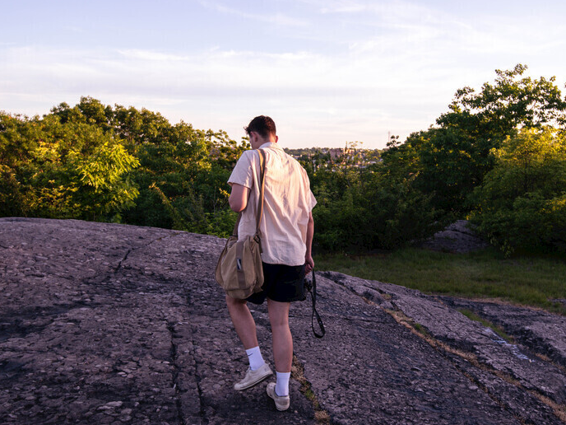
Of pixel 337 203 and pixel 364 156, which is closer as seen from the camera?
pixel 337 203

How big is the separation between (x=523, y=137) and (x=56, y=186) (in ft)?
40.7

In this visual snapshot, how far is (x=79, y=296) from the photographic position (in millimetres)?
5223

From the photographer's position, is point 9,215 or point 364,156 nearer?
point 9,215

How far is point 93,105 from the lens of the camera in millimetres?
41318

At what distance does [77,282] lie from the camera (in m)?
5.64

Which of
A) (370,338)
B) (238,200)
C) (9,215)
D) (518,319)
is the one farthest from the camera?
(9,215)

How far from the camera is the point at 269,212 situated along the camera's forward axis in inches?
123

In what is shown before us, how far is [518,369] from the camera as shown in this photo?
15.4 feet

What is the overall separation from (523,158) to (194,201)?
9.29 metres

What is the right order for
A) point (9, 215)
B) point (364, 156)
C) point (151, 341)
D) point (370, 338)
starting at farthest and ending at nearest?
point (364, 156) → point (9, 215) → point (370, 338) → point (151, 341)

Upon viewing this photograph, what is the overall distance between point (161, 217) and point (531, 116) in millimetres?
14438

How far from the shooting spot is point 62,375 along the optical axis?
3.47m

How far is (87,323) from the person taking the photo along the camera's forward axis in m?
4.42

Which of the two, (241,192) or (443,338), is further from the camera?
(443,338)

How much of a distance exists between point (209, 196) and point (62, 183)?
22.3 ft

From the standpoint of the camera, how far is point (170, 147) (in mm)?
26417

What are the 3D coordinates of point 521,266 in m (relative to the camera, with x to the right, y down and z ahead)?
(5.95, 1.35, 11.51)

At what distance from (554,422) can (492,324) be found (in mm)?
2693

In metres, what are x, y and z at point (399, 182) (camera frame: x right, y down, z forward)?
(3.57, -0.92, 14.49)

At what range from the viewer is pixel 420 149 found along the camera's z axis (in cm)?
1916

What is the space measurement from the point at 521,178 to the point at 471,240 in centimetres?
285

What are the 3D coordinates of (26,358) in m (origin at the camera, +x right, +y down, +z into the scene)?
(-1.83, 1.05, 3.67)
